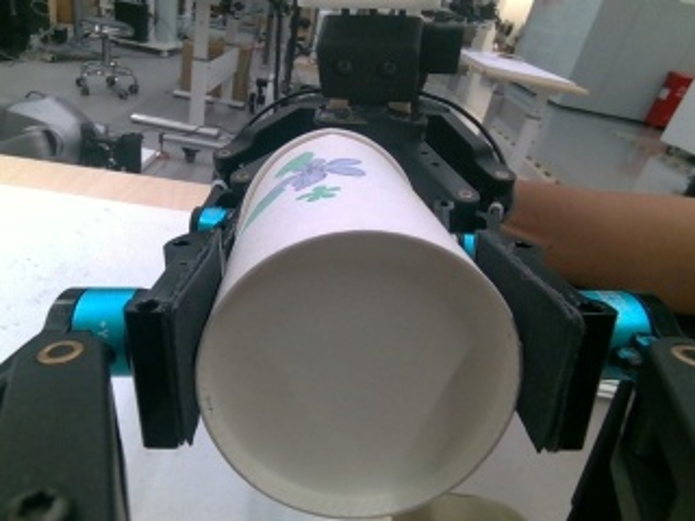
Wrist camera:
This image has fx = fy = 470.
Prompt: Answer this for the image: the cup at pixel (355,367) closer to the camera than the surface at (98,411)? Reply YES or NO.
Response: NO

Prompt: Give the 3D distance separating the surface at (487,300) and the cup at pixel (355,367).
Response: Roughly 2.4 cm in a straight line.

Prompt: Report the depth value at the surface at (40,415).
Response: 5.2 cm, roughly.

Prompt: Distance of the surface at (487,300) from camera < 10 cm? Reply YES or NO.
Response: YES

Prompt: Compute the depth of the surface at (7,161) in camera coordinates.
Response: 50.1 cm or so.

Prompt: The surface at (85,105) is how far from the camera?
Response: 268.1 cm or so.

